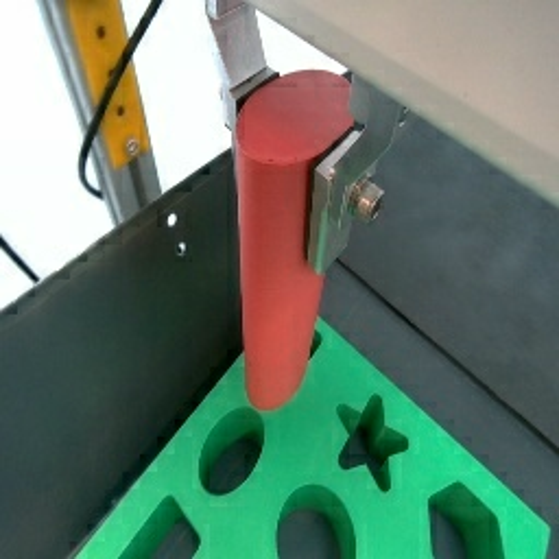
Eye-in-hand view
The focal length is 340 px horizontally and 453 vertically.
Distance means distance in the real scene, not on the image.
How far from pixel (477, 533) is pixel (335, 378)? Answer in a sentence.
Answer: I'd say 13.3 cm.
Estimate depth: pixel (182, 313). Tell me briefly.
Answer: Roughly 27.6 cm from the viewpoint.
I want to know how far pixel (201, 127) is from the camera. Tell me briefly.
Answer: Roughly 55.3 cm from the viewpoint.
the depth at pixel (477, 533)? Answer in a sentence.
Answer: It's roughly 25.3 cm from the lens.
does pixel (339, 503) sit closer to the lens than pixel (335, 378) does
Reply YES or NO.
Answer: YES
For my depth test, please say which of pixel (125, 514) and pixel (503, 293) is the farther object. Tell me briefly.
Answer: Pixel (503, 293), I'd say.
